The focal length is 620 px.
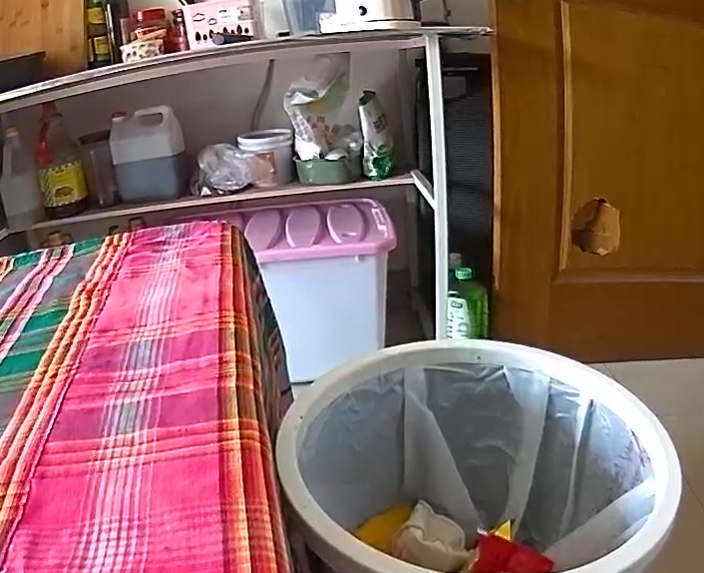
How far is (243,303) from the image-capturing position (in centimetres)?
45.6

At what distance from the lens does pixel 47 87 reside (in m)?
0.964

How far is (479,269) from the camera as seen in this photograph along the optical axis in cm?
131.5

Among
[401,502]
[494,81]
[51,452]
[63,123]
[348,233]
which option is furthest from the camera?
[63,123]

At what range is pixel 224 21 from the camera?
1.146 m

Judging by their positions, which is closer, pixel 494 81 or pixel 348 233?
pixel 494 81

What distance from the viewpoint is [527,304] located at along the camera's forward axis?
1.288 metres

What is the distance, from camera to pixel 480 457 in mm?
466

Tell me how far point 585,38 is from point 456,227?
0.509 m

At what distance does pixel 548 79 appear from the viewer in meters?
1.119

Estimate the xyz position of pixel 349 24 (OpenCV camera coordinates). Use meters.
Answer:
(0.006, -0.471, 1.027)

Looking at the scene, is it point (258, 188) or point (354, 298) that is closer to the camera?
point (354, 298)

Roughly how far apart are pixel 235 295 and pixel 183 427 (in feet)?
0.580

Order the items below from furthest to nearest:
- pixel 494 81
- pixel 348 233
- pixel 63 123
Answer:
1. pixel 63 123
2. pixel 348 233
3. pixel 494 81

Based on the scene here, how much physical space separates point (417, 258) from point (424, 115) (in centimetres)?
38.7

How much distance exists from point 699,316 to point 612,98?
569 millimetres

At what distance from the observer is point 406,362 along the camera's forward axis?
0.445 meters

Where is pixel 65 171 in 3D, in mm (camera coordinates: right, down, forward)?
(-650, -301, 1318)

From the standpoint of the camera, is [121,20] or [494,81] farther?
[121,20]

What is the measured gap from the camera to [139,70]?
1015 millimetres

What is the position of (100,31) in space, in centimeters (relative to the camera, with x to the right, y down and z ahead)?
(-57.1, -65.3, 131.7)

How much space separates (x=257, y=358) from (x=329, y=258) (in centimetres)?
79.7

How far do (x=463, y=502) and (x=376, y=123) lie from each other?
3.380 ft
